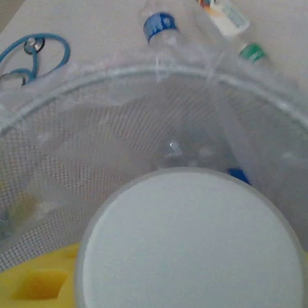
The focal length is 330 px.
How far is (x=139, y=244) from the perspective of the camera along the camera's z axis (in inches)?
2.40

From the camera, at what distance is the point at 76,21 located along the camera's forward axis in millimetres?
665

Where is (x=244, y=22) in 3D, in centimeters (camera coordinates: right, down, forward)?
(12.9, -18.6, 44.5)

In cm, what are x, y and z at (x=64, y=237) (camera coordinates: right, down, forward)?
(-7.0, 6.5, 26.2)

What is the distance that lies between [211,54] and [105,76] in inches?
2.47

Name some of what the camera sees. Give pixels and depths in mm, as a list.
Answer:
- pale-ended bottle [191, 260]: 59 mm

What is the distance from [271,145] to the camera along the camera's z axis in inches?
7.39

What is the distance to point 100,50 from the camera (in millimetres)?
609

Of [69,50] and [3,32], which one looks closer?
[69,50]

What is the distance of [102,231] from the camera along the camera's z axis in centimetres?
6.3

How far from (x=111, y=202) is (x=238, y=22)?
44.7 centimetres

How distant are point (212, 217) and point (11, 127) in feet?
0.57

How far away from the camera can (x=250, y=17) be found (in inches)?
20.43

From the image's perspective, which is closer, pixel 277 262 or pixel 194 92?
pixel 277 262

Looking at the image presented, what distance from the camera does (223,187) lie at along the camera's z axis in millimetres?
67

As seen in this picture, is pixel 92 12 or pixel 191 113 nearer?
pixel 191 113

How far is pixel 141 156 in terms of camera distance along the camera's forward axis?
0.827ft

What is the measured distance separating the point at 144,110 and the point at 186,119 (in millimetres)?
29
